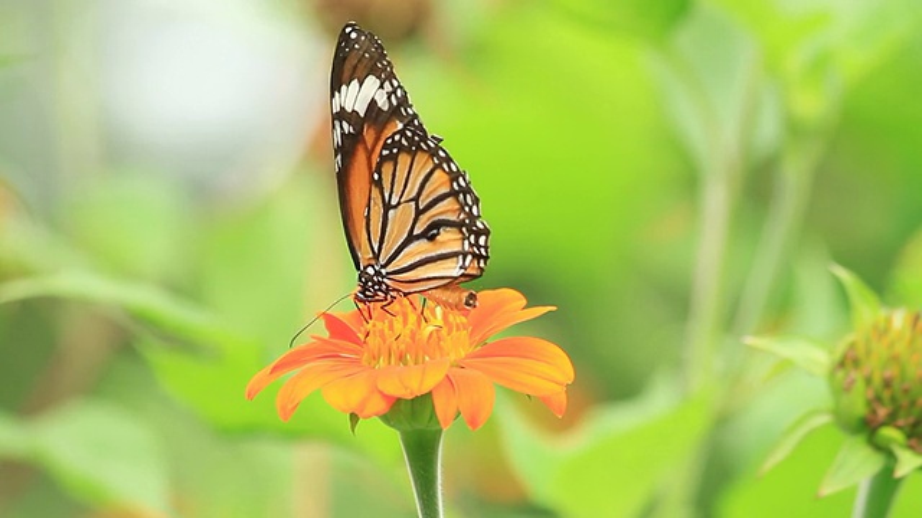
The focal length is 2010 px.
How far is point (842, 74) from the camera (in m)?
0.49
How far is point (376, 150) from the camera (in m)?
0.41
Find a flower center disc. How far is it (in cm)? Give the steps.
Position in the image: (414, 334)
Endpoints: (366, 335), (467, 331)
Size in the image = sqrt((467 - 366)^2 + (335 - 331)^2) = 101 px
Physical size ≈ 1.9 cm
Distance from the camera = focal length * physical size / size in the image = 2010 * 1.9 / 101 = 37.8 cm
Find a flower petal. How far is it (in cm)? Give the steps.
Position in the image: (298, 361)
Endpoints: (247, 384), (356, 346)
Size in the image = sqrt((356 - 247)^2 + (384 - 346)^2) = 115 px
Physical size ≈ 2.1 cm
Distance from the camera = focal length * physical size / size in the image = 2010 * 2.1 / 115 = 36.7 cm
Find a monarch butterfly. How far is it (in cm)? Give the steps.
Position in the image: (399, 184)
Endpoints: (345, 26), (440, 302)
Size in the image = sqrt((440 - 345)^2 + (302 - 26)^2) = 292 px
Physical size ≈ 6.0 cm
Distance from the camera = focal length * physical size / size in the image = 2010 * 6.0 / 292 = 41.3 cm
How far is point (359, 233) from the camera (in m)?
0.42
